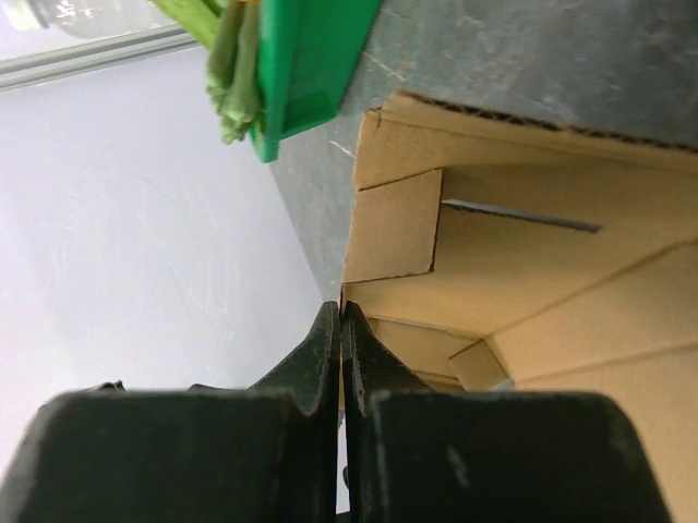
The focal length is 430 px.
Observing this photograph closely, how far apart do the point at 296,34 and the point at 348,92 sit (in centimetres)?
10.3

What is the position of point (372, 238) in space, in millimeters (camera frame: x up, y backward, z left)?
(6, -105, -6)

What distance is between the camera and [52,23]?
0.39 m

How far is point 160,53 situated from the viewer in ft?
2.41

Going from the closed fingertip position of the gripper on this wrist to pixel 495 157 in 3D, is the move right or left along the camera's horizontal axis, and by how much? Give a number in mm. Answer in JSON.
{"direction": "right", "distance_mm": 35}

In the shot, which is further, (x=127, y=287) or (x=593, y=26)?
(x=127, y=287)

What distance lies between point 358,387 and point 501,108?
119 millimetres

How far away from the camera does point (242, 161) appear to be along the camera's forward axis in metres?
0.74

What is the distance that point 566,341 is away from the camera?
157 mm

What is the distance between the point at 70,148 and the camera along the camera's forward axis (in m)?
0.69

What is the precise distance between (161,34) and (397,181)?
79.6cm

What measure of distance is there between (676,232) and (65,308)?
76.3 cm

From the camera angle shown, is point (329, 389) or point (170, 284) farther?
point (170, 284)

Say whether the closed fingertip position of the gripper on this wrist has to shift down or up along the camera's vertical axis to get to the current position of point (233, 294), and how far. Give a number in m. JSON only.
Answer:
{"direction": "down", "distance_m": 0.036}

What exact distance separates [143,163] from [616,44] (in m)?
0.73

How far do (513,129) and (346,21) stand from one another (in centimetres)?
14.0

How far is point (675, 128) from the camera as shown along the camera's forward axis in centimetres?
10.0

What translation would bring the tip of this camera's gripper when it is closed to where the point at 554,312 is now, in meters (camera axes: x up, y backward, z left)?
(-0.001, -0.011, -0.081)

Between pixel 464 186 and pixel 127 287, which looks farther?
pixel 127 287

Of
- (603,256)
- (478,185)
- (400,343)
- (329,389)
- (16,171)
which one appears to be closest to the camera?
(329,389)

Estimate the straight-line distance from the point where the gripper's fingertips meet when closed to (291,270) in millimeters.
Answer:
597

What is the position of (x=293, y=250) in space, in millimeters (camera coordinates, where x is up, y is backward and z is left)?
(21, -743, 92)

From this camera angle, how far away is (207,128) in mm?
736

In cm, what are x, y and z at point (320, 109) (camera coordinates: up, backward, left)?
(9.8, -27.3, 1.7)

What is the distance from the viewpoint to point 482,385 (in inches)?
7.97

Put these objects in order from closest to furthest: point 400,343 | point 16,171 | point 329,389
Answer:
1. point 329,389
2. point 400,343
3. point 16,171

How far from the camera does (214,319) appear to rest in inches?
27.72
